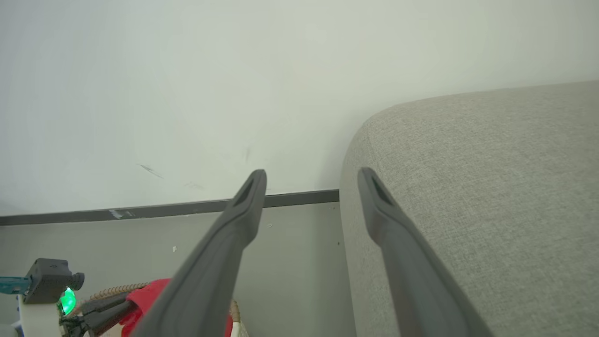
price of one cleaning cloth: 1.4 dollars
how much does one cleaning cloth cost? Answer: 1.4 dollars
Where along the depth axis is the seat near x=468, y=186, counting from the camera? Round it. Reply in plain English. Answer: It's about 7 inches away.
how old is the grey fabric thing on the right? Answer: i can't tell its age from a photo.
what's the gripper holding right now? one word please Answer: nothing
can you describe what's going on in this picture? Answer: two dark gripper fingers reach into view in front of a plain white wall and a grey floor. a big rounded piece covered in grey fabric fills the right side. at the lower left there's part of some device with a glowing green light, next to something red and what looks like a woven rim.
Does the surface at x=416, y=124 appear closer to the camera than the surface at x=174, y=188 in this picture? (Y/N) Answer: Y.
